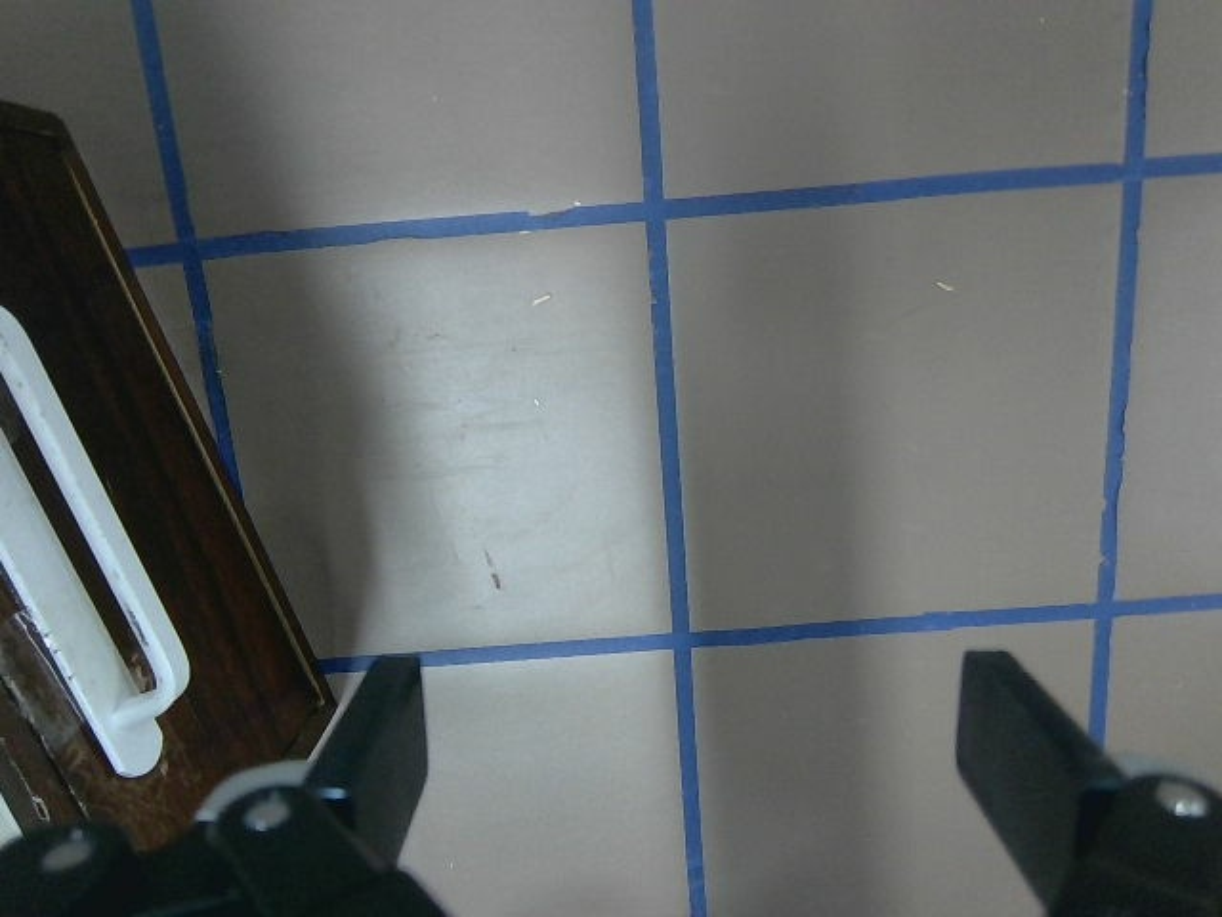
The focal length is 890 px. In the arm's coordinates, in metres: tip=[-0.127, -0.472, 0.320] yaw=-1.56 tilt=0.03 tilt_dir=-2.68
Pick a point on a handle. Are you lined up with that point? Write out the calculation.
Handle: pixel (121, 715)
Spot straight below the gripper: (654, 392)
Error right in the image ≈ -0.201 m
Error up in the image ≈ -0.091 m
Image right, in the arm's axes = (cos(yaw), sin(yaw)) = (cos(-1.56), sin(-1.56)) = (0.011, -1.000)
Image up, in the arm's axes = (-sin(yaw), cos(yaw)) = (1.000, 0.011)
Move = error right · image right + error up · image up = -0.201 · (0.011, -1.000) + (-0.091) · (1.000, 0.011) = (-0.093, 0.200) m
Target = tip + move = (-0.127, -0.472) + (-0.093, 0.200) = (-0.220, -0.272) m
Length of the move = √((-0.093)² + 0.200²) = 0.221 m
Lined up (within 0.02 m)? 0.221 ≥ 0.02, so no
